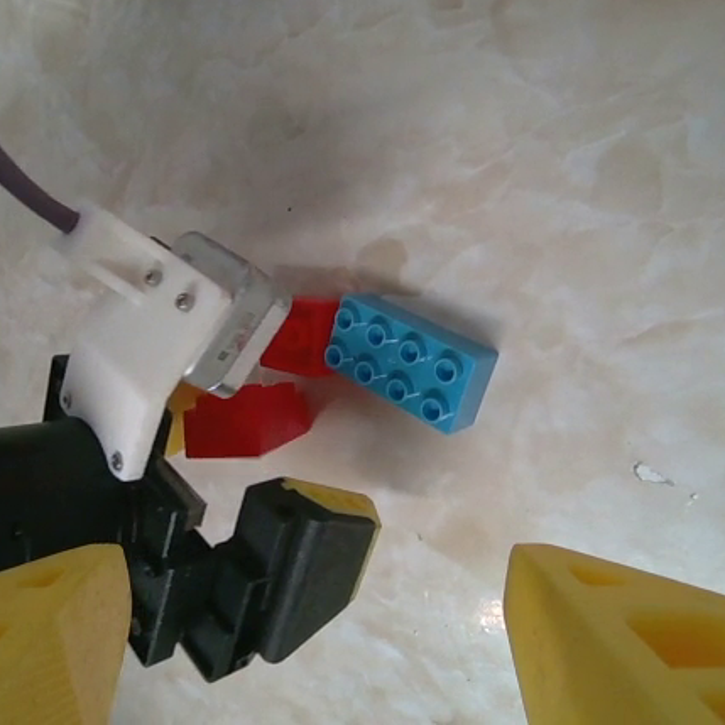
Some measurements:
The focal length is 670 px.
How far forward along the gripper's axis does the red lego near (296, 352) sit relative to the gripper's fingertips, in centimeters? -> 18.3
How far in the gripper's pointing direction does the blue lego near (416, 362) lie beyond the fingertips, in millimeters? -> 148
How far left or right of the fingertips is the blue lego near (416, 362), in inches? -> right: 1.5
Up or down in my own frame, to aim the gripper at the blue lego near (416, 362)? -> down
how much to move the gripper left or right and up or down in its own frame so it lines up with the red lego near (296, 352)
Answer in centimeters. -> left: 0.7, down: 6.1
